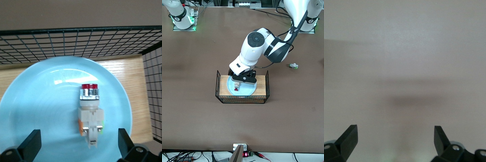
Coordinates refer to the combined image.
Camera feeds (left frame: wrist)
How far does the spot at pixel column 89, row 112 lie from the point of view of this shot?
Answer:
around 0.188 meters
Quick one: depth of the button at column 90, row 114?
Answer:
around 0.188 meters
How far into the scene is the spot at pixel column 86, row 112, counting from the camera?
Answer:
around 0.188 meters
